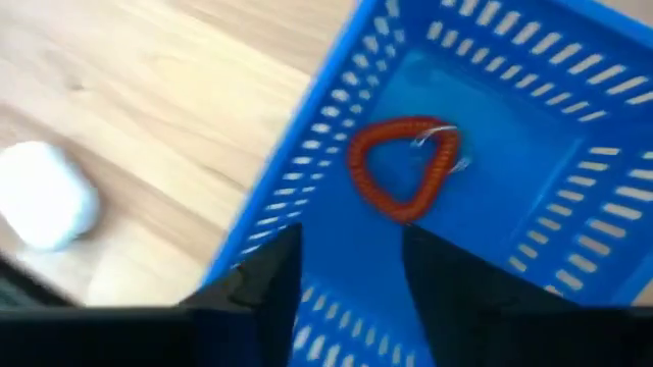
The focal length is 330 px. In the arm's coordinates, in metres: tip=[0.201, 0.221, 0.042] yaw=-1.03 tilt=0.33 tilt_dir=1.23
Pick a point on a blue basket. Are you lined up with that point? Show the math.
Blue basket: at (571, 162)
Spot straight below the gripper: (370, 208)
Offset right in the picture ≈ 0.089 m
Offset up in the picture ≈ 0.024 m
Picture right, in the arm's axes = (cos(yaw), sin(yaw)) = (cos(-1.03), sin(-1.03)) = (0.515, -0.857)
Picture up, in the arm's axes = (-sin(yaw), cos(yaw)) = (0.857, 0.515)
Move = offset right · picture right + offset up · picture up = 0.089 · (0.515, -0.857) + 0.024 · (0.857, 0.515) = (0.066, -0.064) m
Goal = tip + move = (0.201, 0.221) + (0.066, -0.064) = (0.267, 0.157) m
Length of the move = √(0.066² + (-0.064)²) = 0.092 m
Lined up (within 0.02 m)? 0.092 ≥ 0.02, so no
